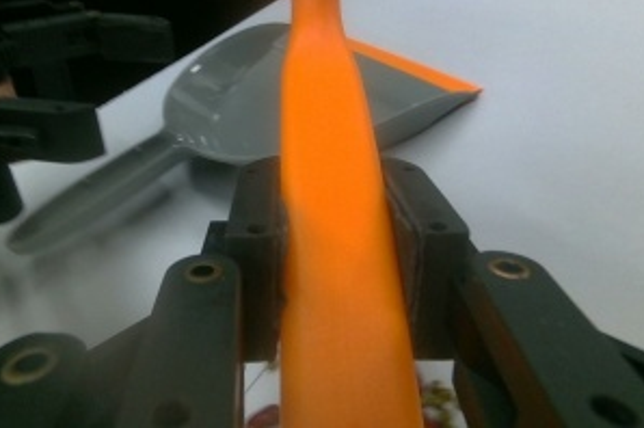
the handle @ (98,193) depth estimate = 10.0 inches
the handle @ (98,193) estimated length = 3.9 inches
